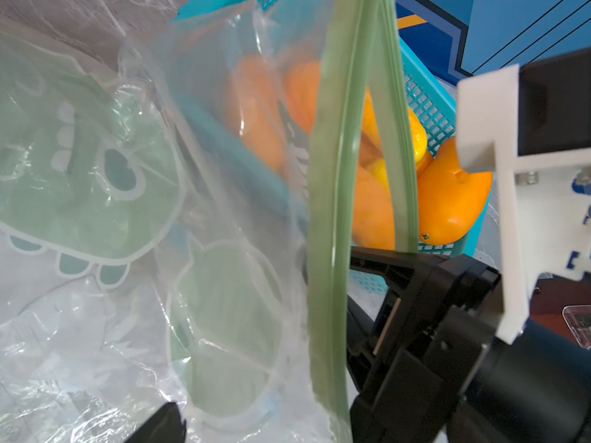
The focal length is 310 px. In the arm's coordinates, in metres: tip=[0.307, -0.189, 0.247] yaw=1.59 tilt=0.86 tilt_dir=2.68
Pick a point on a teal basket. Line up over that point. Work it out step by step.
Teal basket: at (430, 100)
Spot straight below the gripper: (199, 361)
Offset right in the picture ≈ 0.241 m
Offset up in the picture ≈ 0.297 m
Picture right, in the arm's axes = (cos(yaw), sin(yaw)) = (cos(1.59), sin(1.59)) = (-0.019, 1.000)
Picture up, in the arm's axes = (-sin(yaw), cos(yaw)) = (-1.000, -0.019)
Move = offset right · picture right + offset up · picture up = 0.241 · (-0.019, 1.000) + 0.297 · (-1.000, -0.019) = (-0.302, 0.235) m
Goal = tip + move = (0.307, -0.189) + (-0.302, 0.235) = (0.005, 0.046) m
Distance to move = √((-0.302)² + 0.235²) = 0.383 m
Lined up before the move (within 0.02 m)? 0.383 ≥ 0.02, so no
